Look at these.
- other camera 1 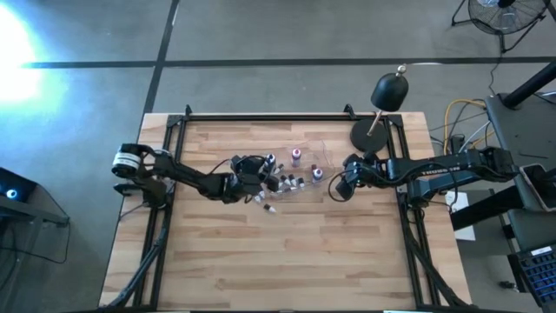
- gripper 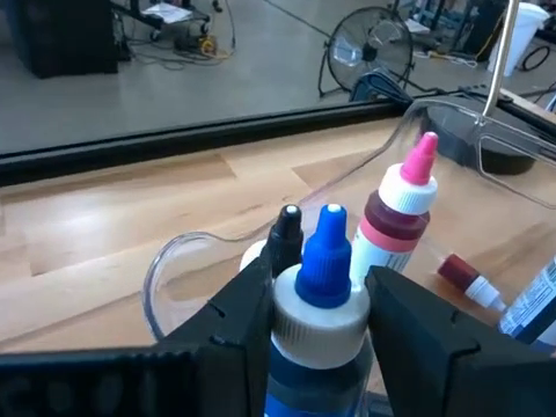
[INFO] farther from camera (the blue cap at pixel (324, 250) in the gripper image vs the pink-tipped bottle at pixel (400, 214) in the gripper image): The pink-tipped bottle
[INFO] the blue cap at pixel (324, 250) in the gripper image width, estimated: 1 cm
